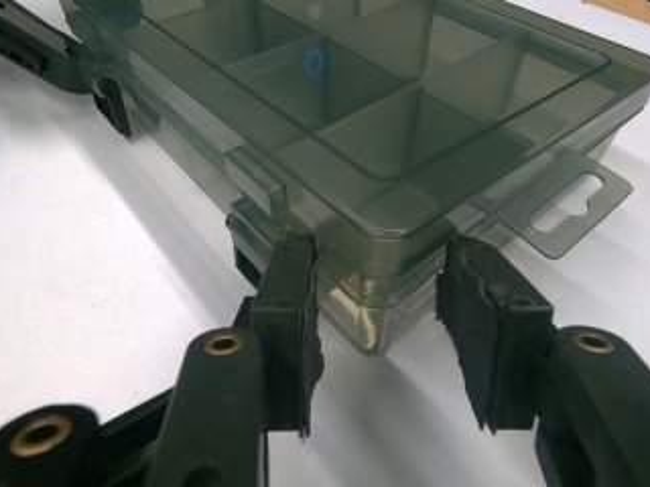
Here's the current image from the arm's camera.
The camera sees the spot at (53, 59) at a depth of 19 centimeters.
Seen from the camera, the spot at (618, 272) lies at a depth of 14 centimeters.
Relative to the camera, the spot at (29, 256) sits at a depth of 15 centimeters.
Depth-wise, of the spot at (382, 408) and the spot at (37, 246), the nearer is the spot at (382, 408).
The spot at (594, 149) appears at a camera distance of 13 centimeters.
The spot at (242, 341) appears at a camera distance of 6 centimeters.
